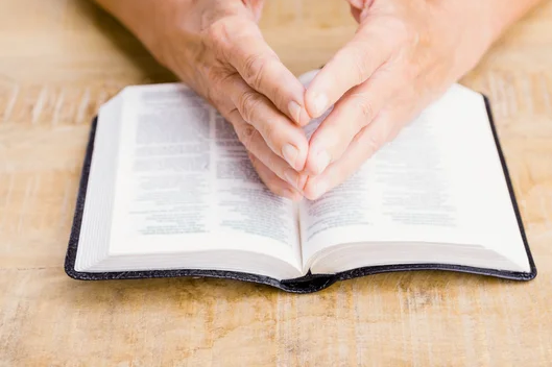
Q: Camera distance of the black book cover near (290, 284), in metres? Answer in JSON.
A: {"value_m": 0.616}
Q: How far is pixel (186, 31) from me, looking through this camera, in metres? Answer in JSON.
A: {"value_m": 0.681}
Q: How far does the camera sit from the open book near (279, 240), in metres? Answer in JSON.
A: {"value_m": 0.610}
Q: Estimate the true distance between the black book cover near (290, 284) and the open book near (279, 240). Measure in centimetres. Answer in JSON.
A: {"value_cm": 2.7}
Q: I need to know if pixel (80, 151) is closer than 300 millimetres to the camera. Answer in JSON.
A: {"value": false}
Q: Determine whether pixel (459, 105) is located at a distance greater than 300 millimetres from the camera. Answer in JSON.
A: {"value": true}
